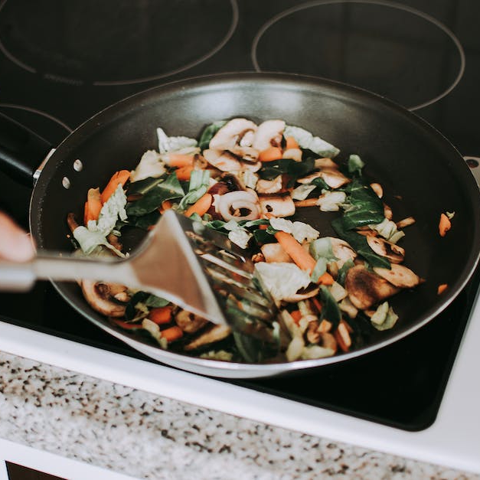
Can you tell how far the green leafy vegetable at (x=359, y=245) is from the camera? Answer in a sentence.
The scene depth at the green leafy vegetable at (x=359, y=245) is 656 mm.
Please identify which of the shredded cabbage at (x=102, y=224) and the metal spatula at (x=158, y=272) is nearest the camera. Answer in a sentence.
In the depth comparison of the shredded cabbage at (x=102, y=224) and the metal spatula at (x=158, y=272), the closer one is the metal spatula.
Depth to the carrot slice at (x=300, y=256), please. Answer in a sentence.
The carrot slice at (x=300, y=256) appears at a camera distance of 643 mm.
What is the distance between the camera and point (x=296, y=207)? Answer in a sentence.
The distance between the lens and point (x=296, y=207) is 692 mm.
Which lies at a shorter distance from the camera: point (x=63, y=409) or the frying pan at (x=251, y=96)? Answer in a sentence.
Of the two, point (x=63, y=409) and the frying pan at (x=251, y=96), the one nearest the camera is point (x=63, y=409).
